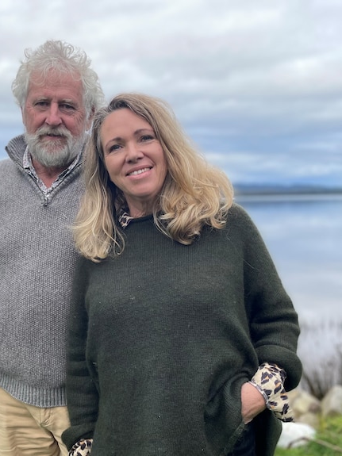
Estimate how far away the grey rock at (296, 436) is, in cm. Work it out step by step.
Edge pixels: (280, 435), (315, 435)
True size: about 26.9 cm
Size in pixels = 315 - 280 = 35 px
Focal length: about 590 px
Distance = focal length * true size / size in pixels = 590 * 26.9 / 35 = 453.5 cm
